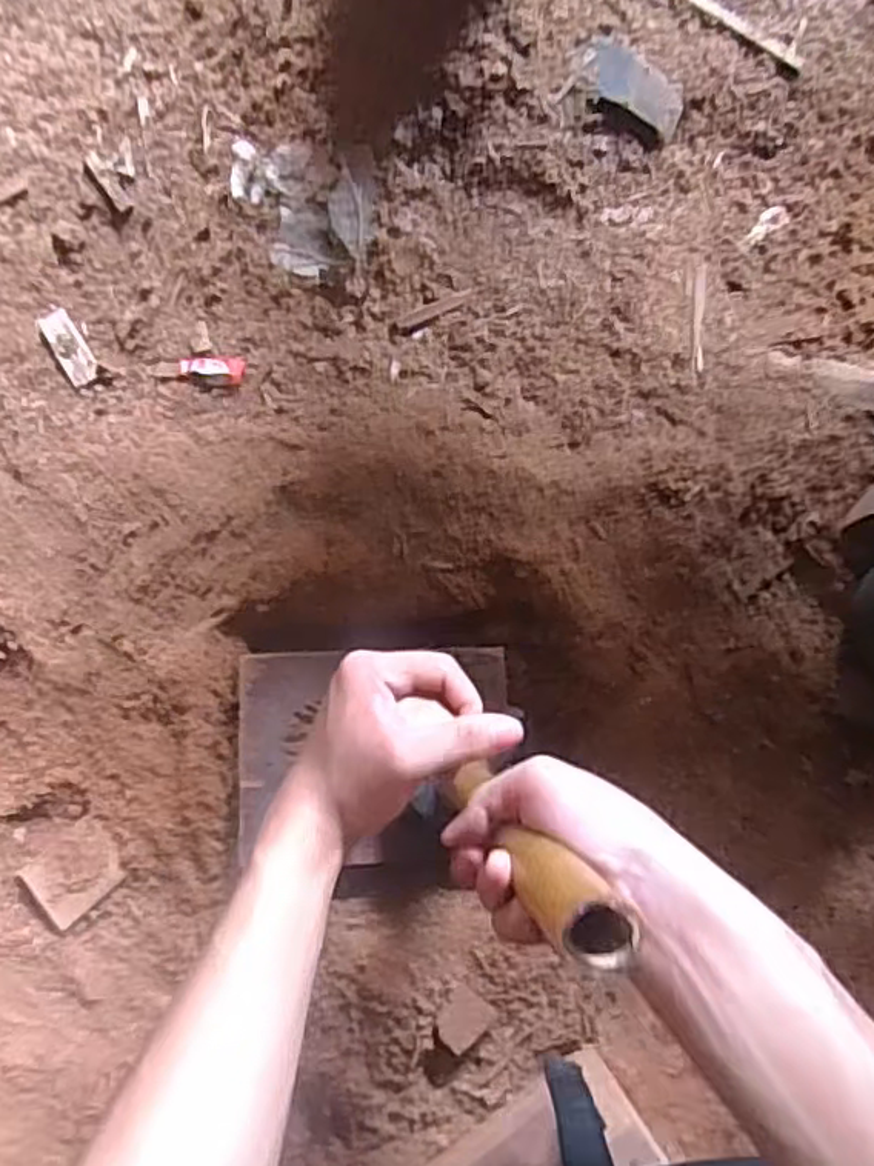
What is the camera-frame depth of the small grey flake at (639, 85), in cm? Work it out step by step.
Edge pixels: (595, 61), (680, 119)
Physical span parallel to the image plane ≈ 7.7 cm
Apparent span = √((680 − 595)² + (119 − 61)²) = 103 px
Focal length ≈ 880 px
Distance from the camera = focal length × physical span ÷ apparent span = 880 × 7.7 ÷ 103 = 65.8 cm
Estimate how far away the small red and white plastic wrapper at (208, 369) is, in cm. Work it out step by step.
Edge pixels: (178, 369), (245, 372)
Physical span parallel to the image plane ≈ 4.9 cm
Apparent span = √((245 − 178)² + (372 − 369)²) = 67 px
Distance from the camera = focal length × physical span ÷ apparent span = 880 × 4.9 ÷ 67 = 64.4 cm
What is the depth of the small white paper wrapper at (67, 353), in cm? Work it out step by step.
Edge pixels: (48, 313), (90, 384)
Physical span parallel to the image plane ≈ 6.2 cm
Apparent span = √((90 − 48)² + (384 − 313)²) = 82 px
Distance from the camera = focal length × physical span ÷ apparent span = 880 × 6.2 ÷ 82 = 66.5 cm
